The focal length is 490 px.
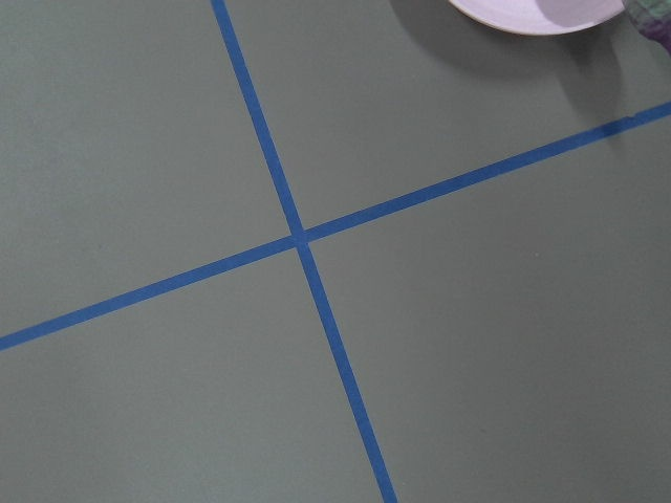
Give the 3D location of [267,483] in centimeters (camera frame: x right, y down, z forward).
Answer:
(-5.3, 17.9, 37.9)

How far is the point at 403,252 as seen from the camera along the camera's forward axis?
37.7 cm

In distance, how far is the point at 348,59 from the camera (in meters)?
0.381

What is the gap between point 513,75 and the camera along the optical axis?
0.374 meters

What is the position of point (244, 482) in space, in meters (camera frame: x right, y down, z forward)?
(-0.071, 0.179, 0.380)

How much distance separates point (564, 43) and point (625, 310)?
0.210 metres

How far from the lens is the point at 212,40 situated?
0.386 meters

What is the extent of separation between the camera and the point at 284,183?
0.382 m

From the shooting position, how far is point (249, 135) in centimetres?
38.3

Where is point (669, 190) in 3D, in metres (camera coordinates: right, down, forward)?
(0.254, -0.048, 0.368)

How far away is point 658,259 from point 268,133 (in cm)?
31.4

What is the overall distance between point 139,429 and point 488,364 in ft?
0.908

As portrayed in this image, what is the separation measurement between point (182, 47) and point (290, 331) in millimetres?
241

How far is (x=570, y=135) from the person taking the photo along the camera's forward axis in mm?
372

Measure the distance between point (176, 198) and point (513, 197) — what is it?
0.860ft

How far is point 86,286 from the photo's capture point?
0.387 metres

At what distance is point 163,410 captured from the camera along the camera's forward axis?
383mm

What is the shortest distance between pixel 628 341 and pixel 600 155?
0.469 feet
